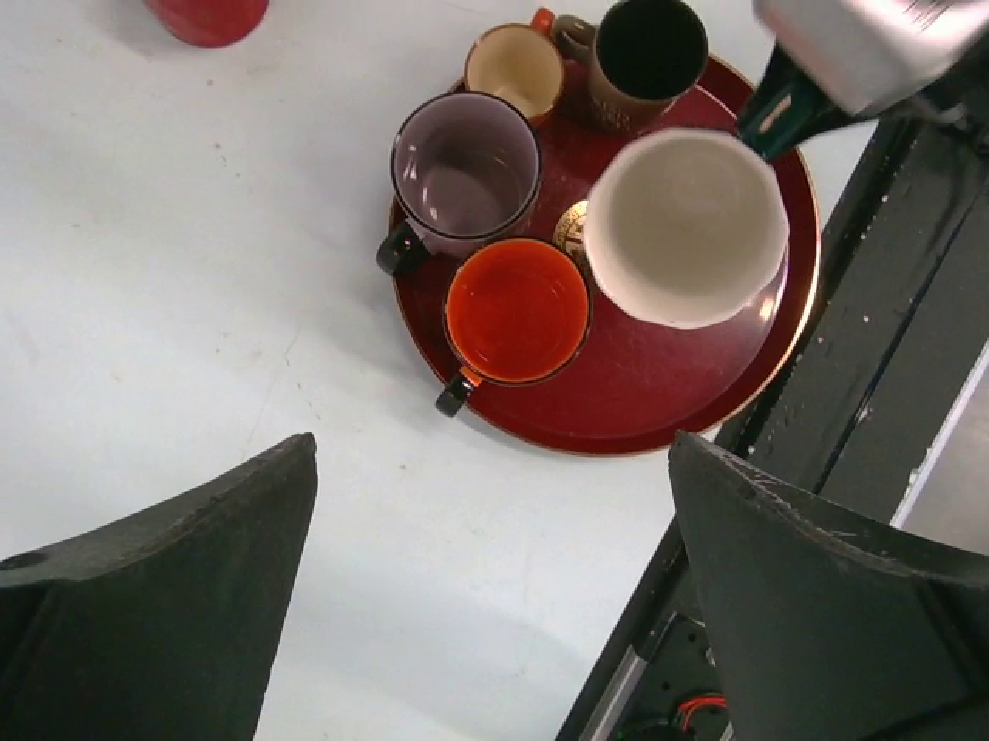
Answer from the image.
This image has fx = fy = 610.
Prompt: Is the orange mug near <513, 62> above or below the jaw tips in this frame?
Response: Above.

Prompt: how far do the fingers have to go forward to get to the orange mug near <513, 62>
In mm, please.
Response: 329 millimetres.

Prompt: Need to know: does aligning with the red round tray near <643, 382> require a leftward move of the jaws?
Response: No.

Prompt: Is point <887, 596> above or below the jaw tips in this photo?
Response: Below.

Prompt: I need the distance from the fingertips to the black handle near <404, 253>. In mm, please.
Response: 248 millimetres.

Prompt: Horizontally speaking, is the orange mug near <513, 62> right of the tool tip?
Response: Yes.

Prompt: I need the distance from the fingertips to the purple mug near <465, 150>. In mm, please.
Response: 323 millimetres.

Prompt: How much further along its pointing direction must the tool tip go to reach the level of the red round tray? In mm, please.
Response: 196 millimetres.

